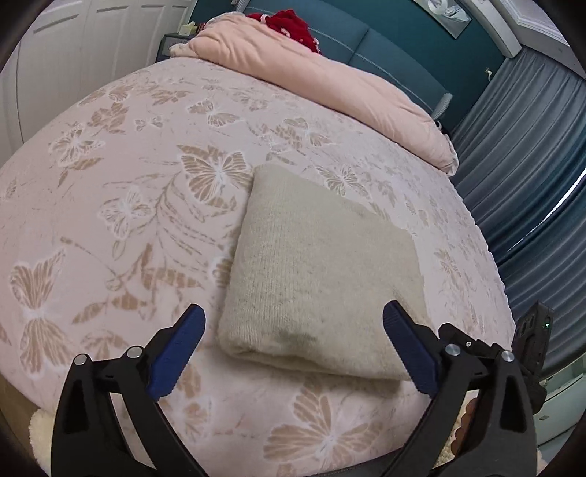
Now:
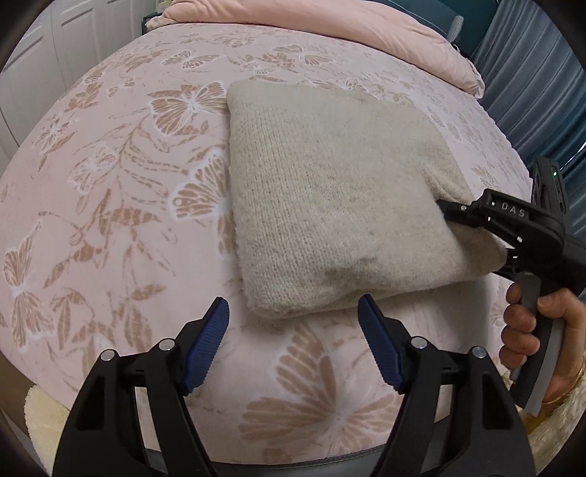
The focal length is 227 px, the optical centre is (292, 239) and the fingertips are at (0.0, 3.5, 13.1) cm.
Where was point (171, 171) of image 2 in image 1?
[209, 243]
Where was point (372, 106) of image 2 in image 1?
[365, 221]
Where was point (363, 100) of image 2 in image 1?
[361, 215]
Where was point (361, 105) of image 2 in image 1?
[357, 218]
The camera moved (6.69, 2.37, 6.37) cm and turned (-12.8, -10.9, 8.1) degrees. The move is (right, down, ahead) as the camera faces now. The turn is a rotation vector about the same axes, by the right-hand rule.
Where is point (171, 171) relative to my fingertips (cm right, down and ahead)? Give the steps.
Same point in image 1: (209, 243)
Lens distortion: too large to triangulate
Estimated depth ≈ 18.7 cm
Right of the camera ≈ -11.5 cm
Down from the camera ≈ -6.4 cm
From the fingertips = (right, down, depth) - fingertips = (-11.5, -6.4, 18.7) - (0.0, 3.5, 13.1) = (-11.5, -9.9, 5.6) cm
Between the fingers? no
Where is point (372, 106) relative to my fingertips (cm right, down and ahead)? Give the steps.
Same point in image 1: (365, 221)
Lens distortion: too large to triangulate
Estimated depth ≈ 22.4 cm
Right of the camera ≈ 9.5 cm
Down from the camera ≈ -15.7 cm
From the fingertips = (right, down, depth) - fingertips = (9.5, -15.7, 22.4) - (0.0, 3.5, 13.1) = (9.5, -19.2, 9.3) cm
Between the fingers? no
